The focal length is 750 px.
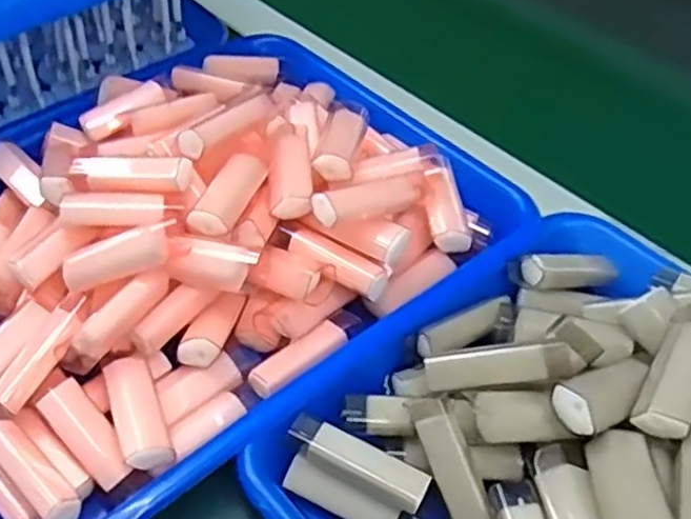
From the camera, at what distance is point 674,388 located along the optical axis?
1.059 feet

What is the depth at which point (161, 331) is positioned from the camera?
348 mm

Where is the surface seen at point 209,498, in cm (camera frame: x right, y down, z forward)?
(-6.2, 10.9, 33.9)

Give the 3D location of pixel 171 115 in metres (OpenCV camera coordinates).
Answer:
(-0.100, -0.083, 0.427)

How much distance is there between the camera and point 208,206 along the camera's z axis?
1.191 ft

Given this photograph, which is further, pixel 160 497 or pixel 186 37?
pixel 186 37

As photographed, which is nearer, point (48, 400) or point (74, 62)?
point (48, 400)

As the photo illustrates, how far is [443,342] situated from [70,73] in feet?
1.002

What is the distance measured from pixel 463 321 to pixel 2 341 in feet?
0.717

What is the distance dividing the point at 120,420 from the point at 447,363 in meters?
0.147

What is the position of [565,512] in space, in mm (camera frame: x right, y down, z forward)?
(84, 98, 307)

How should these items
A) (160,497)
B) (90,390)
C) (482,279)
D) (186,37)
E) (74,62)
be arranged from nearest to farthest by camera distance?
1. (160,497)
2. (90,390)
3. (482,279)
4. (74,62)
5. (186,37)

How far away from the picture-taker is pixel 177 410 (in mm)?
345

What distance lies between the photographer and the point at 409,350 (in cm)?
37.5

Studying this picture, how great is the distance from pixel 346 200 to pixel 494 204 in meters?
0.097

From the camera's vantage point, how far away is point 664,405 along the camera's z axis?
319mm

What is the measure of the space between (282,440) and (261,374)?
0.123 ft

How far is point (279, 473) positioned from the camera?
32.8 centimetres

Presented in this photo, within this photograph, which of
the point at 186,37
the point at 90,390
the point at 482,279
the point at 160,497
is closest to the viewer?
the point at 160,497

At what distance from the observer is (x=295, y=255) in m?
0.385

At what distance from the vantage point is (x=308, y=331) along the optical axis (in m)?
0.370

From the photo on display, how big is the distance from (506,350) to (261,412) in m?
0.111

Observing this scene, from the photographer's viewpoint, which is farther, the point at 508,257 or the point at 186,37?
the point at 186,37
